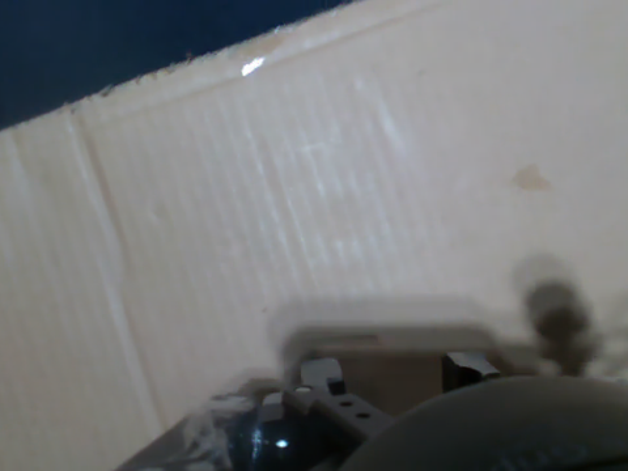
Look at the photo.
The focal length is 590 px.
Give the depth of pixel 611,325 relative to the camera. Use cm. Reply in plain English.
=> In this image, the depth of pixel 611,325 is roughly 28 centimeters.
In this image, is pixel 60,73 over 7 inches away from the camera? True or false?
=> true
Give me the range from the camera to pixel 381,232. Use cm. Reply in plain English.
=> The z-distance from the camera to pixel 381,232 is 28 centimeters.
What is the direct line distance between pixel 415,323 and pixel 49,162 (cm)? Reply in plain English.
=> Taking depth into account, pixel 415,323 and pixel 49,162 are 19 centimeters apart.
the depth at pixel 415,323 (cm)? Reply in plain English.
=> Seen from the camera, pixel 415,323 lies at a depth of 28 centimeters.
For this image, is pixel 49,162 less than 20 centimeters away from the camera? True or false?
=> false
